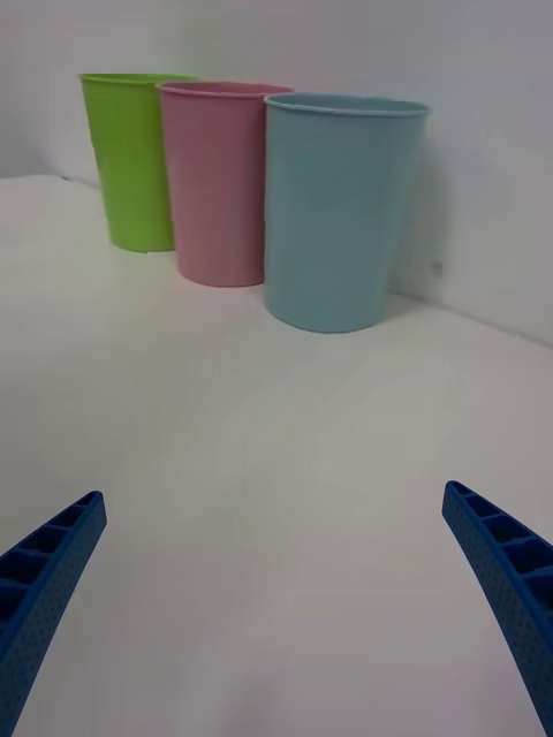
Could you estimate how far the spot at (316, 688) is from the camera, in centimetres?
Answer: 22.7 cm.
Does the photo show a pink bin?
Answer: Yep.
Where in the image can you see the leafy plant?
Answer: I can't tell, because I don't see any leafy plant.
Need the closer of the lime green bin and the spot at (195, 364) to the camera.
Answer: The spot at (195, 364).
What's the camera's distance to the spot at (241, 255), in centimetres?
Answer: 57.5 cm.
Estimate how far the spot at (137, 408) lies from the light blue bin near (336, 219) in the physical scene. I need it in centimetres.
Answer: 25.9 cm.
